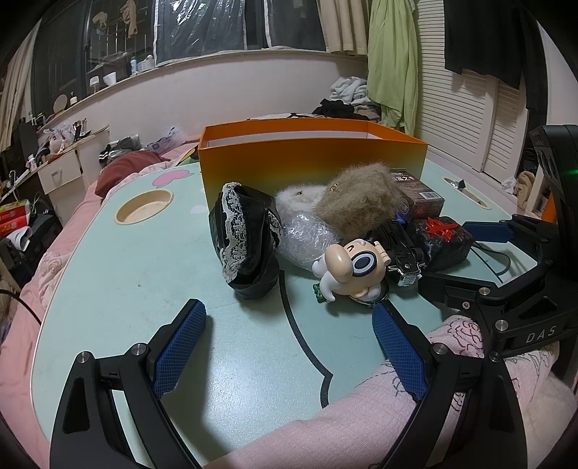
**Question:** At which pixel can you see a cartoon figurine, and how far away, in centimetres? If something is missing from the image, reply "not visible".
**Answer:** (354, 266), 10.9 cm

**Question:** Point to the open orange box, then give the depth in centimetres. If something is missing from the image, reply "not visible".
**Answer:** (310, 158), 17.3 cm

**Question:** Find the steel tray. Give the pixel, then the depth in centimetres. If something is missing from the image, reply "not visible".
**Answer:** not visible

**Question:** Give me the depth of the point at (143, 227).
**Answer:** 19.5 cm

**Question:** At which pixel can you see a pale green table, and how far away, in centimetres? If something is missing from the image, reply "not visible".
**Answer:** (126, 259), 15.9 cm

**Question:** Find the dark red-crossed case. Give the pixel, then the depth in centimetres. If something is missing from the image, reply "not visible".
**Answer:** (440, 238), 13.2 cm

